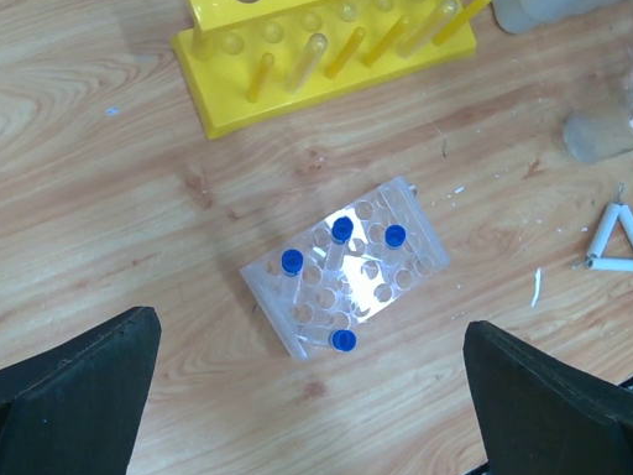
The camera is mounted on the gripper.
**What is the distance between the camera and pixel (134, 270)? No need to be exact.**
around 37cm

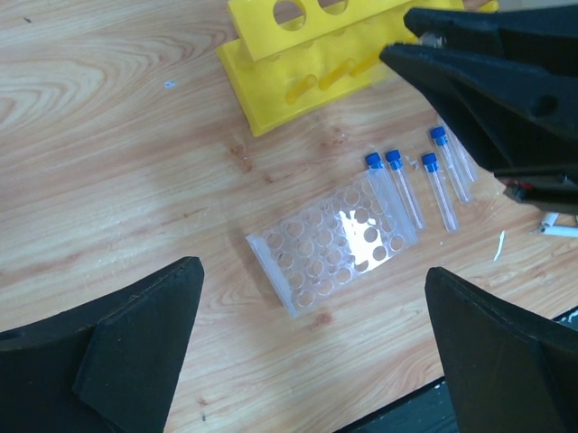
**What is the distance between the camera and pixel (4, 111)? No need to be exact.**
around 30cm

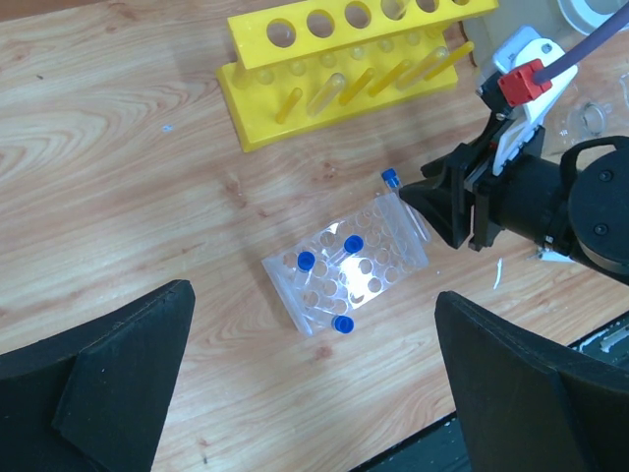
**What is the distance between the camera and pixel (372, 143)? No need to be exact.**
around 42cm

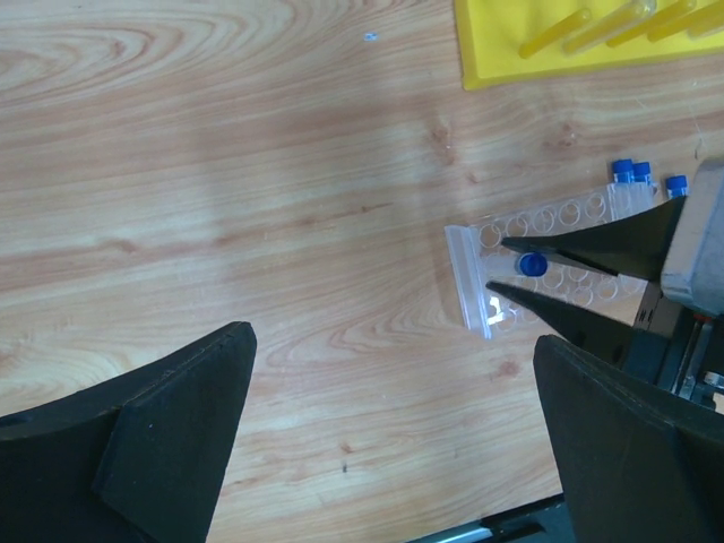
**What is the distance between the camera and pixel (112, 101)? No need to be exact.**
around 29cm

